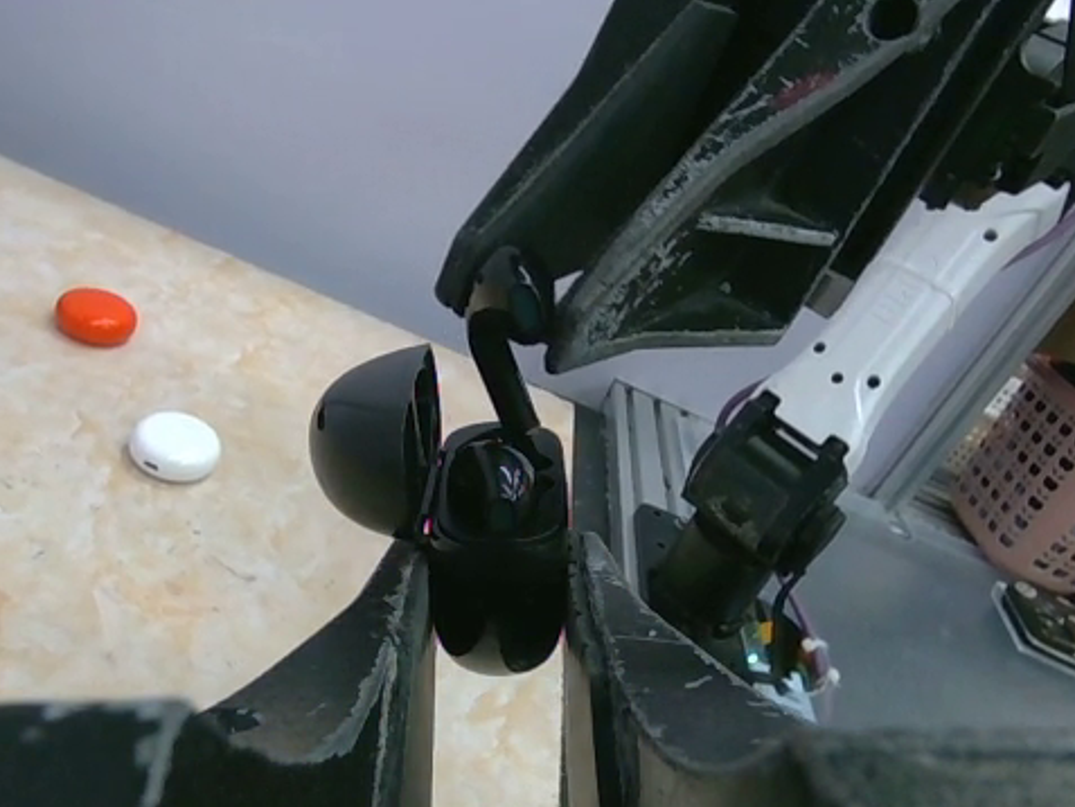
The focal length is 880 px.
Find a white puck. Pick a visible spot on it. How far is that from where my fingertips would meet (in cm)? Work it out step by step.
Where the fingertips would meet: pixel (503, 552), depth: about 14.9 cm
White puck: pixel (174, 445), depth: about 48.6 cm
Forward = object depth - fingertip depth = 48.6 - 14.9 = 33.7 cm
Right of the fingertips: about -18.0 cm
Down from the fingertips: about -1.6 cm
Straight-line distance = sqrt(forward^2 + right^2 + down^2) = sqrt(33.7^2 + (-18.0)^2 + (-1.6)^2) = 38.2 cm
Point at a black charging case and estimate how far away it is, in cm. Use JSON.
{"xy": [501, 546], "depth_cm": 12.1}
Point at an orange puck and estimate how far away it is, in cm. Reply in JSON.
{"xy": [95, 316], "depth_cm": 55.7}
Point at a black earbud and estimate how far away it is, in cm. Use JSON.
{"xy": [492, 343], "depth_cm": 13.3}
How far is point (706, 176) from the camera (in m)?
0.134
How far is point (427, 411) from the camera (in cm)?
13.4
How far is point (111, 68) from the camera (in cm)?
74.9
